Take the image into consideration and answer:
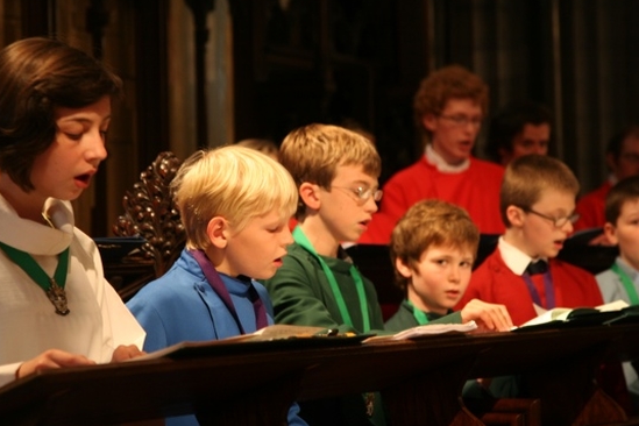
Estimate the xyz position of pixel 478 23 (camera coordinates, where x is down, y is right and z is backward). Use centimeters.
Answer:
(-128, 108, -1448)

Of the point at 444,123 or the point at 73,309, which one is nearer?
the point at 73,309

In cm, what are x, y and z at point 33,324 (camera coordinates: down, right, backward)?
(24, -61, -455)

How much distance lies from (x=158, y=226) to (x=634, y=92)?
948cm

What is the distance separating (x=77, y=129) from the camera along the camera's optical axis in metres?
4.61

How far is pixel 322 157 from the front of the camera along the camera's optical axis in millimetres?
7041

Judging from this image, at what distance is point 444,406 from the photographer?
5672 mm

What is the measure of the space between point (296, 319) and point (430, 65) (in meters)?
6.91

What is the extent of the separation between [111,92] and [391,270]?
419 cm

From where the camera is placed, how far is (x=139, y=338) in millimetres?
5016

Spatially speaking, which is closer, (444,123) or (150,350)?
(150,350)

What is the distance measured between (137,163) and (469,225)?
11.3 ft

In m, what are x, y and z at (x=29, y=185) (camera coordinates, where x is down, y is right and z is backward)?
(-0.06, -0.62, -4.57)

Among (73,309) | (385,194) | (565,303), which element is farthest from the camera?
(385,194)

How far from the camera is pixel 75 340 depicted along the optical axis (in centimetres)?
470

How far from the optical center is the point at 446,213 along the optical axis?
7.32m

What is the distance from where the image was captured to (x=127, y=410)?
451 centimetres

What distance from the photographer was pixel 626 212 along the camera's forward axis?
8.97m

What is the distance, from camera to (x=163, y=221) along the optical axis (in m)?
6.49

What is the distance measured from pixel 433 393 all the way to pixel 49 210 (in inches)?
53.8

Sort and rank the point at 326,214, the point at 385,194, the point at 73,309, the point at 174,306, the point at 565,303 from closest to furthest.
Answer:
1. the point at 73,309
2. the point at 174,306
3. the point at 326,214
4. the point at 565,303
5. the point at 385,194

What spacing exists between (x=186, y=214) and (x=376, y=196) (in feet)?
4.38

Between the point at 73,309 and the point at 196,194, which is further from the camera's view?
the point at 196,194
